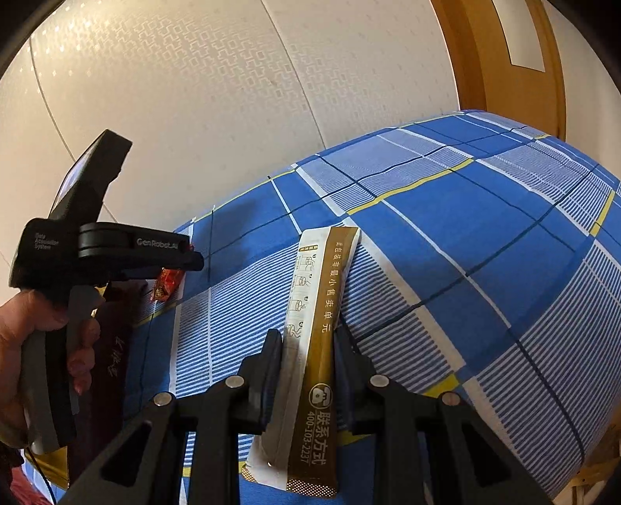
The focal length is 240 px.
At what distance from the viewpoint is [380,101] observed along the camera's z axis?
14.67 inches

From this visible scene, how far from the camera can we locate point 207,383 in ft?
0.43

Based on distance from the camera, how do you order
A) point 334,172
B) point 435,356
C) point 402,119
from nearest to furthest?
point 435,356, point 334,172, point 402,119

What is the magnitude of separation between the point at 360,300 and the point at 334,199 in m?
0.13

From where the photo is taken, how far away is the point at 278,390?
10.0cm

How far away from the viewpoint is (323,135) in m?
0.39

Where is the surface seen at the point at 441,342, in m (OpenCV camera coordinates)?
(0.068, 0.045, 0.104)

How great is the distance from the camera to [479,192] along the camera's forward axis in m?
0.17

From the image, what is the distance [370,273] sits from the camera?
15.5 cm

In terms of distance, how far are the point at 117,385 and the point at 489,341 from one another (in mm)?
279

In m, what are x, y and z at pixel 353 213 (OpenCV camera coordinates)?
(0.038, -0.035, 0.209)

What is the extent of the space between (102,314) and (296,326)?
195mm

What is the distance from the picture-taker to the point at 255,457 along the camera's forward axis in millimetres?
78

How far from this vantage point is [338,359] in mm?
97

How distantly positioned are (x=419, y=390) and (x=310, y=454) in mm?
58

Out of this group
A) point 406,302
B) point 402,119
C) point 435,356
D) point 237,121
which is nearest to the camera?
point 435,356

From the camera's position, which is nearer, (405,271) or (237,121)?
(405,271)

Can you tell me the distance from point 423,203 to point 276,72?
307 mm

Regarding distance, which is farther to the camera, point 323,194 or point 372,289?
point 323,194

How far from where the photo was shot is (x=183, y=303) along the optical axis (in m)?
0.20

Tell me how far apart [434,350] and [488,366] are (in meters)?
0.03

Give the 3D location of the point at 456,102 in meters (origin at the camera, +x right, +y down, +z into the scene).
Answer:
(0.337, -0.358, 0.403)

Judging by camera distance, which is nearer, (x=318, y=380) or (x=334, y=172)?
(x=318, y=380)
